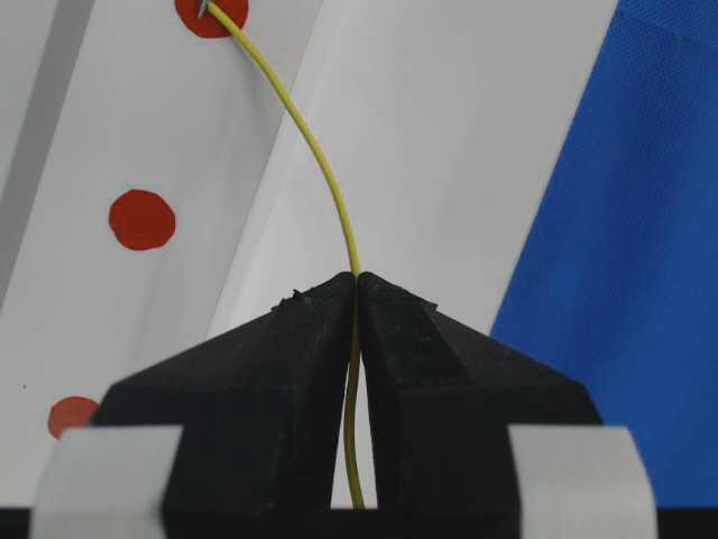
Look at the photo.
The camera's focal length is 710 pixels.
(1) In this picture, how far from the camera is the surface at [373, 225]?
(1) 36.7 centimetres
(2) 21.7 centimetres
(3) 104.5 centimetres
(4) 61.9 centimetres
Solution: (2) 21.7 centimetres
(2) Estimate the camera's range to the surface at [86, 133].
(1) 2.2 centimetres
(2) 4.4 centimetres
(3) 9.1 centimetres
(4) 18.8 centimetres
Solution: (4) 18.8 centimetres
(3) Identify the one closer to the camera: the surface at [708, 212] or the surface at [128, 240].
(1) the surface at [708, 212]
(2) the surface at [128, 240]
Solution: (2) the surface at [128, 240]
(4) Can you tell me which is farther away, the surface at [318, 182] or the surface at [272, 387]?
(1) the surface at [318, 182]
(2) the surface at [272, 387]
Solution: (1) the surface at [318, 182]
